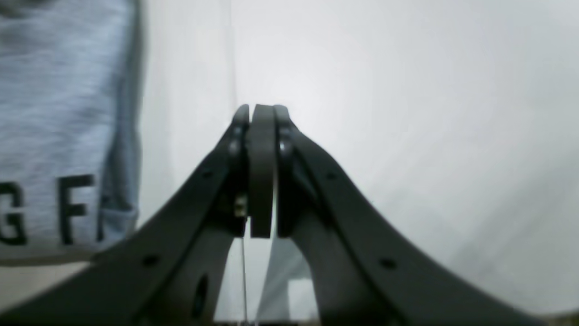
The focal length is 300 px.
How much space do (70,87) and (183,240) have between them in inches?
6.44

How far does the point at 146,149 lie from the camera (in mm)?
190

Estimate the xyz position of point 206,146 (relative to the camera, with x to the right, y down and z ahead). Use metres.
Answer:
(-0.053, -0.011, 0.188)

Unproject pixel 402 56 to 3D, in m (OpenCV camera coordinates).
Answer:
(0.068, -0.064, 0.186)

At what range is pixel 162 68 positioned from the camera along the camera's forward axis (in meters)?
0.19

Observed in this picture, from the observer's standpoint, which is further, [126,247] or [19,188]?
[19,188]

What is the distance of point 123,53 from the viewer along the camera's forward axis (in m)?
0.18

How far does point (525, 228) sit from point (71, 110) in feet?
0.85

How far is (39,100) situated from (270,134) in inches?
6.37

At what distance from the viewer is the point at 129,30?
0.615ft

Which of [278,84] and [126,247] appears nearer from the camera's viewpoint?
[126,247]

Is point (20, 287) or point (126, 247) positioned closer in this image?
point (126, 247)

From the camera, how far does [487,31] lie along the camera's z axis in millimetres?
184

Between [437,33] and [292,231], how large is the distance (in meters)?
0.16

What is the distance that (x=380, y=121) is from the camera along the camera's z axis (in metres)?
0.18

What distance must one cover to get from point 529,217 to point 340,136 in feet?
0.36

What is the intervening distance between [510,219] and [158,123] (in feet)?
0.70

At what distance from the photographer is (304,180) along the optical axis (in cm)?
8.5

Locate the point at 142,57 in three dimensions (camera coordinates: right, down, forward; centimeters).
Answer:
(-10.0, -7.1, 19.6)

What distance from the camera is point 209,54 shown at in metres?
0.19

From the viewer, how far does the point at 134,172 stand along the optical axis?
18.5 cm
